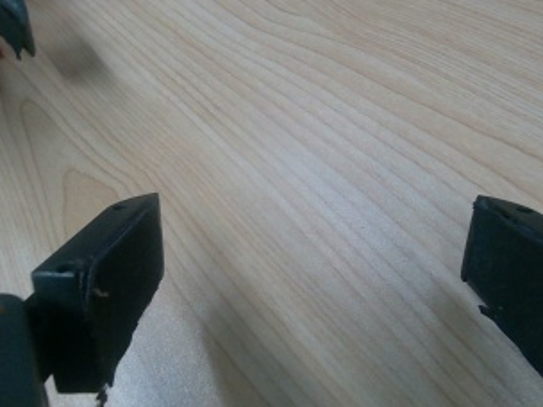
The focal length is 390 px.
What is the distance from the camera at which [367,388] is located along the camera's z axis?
9.9 centimetres

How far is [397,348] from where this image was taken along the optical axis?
103mm

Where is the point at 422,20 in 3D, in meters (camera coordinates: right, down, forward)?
(0.070, -0.085, 0.177)

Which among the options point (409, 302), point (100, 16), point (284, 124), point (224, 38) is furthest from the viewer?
point (100, 16)

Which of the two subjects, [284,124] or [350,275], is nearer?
[350,275]

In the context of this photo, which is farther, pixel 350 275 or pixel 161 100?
pixel 161 100

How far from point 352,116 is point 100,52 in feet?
0.441

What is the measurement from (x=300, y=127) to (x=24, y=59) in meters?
0.157

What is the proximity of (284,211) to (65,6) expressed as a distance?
20.0 cm

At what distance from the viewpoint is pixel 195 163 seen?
0.148 metres

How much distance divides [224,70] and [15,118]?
98mm

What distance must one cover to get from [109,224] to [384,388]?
0.255ft

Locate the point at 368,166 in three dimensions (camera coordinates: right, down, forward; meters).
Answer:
(0.034, -0.013, 0.136)

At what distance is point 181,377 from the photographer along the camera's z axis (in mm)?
107

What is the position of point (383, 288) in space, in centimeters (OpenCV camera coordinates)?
(3.2, 2.5, 11.3)

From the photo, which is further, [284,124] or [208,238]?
[284,124]

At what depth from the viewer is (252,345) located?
10.9cm

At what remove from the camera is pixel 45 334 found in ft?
0.207

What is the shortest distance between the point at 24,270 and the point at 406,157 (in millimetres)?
137

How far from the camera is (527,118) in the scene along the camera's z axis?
13.9 centimetres

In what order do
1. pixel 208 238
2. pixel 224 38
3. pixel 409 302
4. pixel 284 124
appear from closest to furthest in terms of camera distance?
pixel 409 302, pixel 208 238, pixel 284 124, pixel 224 38

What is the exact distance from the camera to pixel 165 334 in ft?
0.373

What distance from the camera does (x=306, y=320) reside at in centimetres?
11.1
